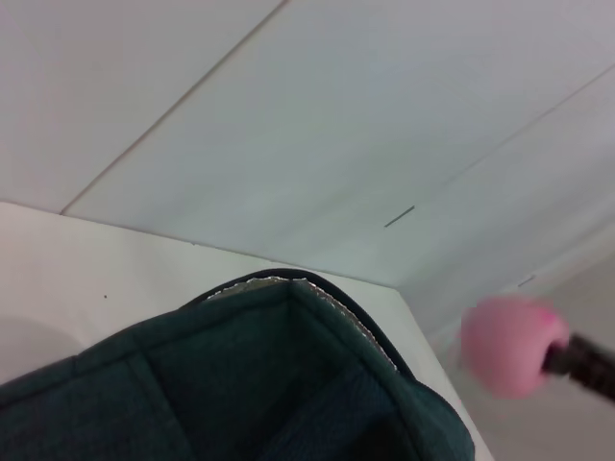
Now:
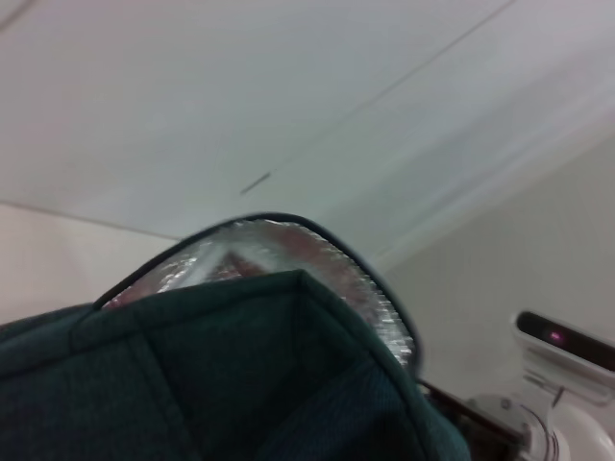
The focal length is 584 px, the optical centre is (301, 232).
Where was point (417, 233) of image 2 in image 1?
[564, 263]
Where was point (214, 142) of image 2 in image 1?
[366, 179]
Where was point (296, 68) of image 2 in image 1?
[449, 105]
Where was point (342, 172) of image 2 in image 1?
[488, 202]
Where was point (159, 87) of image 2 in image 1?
[322, 133]
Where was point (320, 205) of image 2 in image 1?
[463, 235]
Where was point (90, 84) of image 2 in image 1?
[264, 134]
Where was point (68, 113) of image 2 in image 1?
[243, 161]
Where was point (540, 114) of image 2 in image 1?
out of view
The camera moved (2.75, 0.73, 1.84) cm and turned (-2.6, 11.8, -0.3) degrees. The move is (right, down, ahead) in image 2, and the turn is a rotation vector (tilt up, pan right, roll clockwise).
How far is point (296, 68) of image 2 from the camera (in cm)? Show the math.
Same point in image 1: (449, 105)
Lens distortion: small
With the camera's turn undone = (449, 105) rotated by (2.6, -11.8, 0.3) degrees = (327, 82)
Shift in x = 327 - 296 = 31 px
Pixels from centre = 327 - 301 = 26 px
Depth = (focal length * move right - pixels from centre * move ahead) / shift = (584 * 2.75 - 26 * 1.84) / 31 = (1606 - 47.84) / 31 = 1558.16 / 31 = 50.3 cm
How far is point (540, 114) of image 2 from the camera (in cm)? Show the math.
Same point in image 1: out of view, so can't triangulate
Estimated depth ~ 95.8 cm
